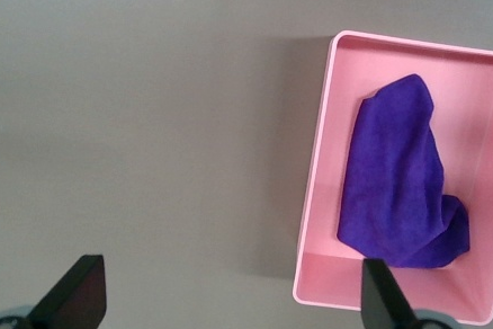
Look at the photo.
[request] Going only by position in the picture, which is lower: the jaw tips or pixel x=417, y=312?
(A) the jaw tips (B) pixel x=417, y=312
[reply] (B)
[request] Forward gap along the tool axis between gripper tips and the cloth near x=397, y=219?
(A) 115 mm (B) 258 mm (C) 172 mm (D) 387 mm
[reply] (D)
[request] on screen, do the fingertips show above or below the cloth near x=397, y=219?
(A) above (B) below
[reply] (B)
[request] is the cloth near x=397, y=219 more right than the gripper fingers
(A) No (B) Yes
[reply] (B)
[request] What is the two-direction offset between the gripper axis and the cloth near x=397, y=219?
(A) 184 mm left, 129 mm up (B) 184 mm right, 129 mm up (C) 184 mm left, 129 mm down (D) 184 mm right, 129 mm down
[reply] (D)
